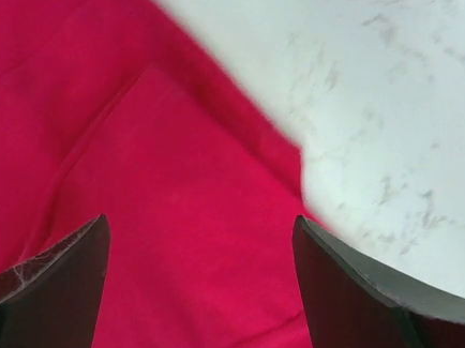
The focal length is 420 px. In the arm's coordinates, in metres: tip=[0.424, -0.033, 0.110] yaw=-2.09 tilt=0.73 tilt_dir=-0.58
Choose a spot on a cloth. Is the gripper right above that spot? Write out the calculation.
Cloth: pixel (39, 101)
Spot straight below the gripper: (192, 185)
Error right in the picture ≈ -0.083 m
Error up in the picture ≈ 0.049 m
Picture right, in the arm's axes = (cos(yaw), sin(yaw)) = (cos(-2.09), sin(-2.09)) = (-0.496, -0.868)
Picture up, in the arm's axes = (-sin(yaw), cos(yaw)) = (0.868, -0.496)
Move = error right * picture right + error up * picture up = -0.083 * (-0.496, -0.868) + 0.049 * (0.868, -0.496) = (0.084, 0.048) m
New position = tip + move = (0.424, -0.033) + (0.084, 0.048) = (0.508, 0.015) m
Length of the move = sqrt(0.084^2 + 0.048^2) = 0.097 m
Lined up (within 0.02 m)? 0.097 >= 0.02, so no
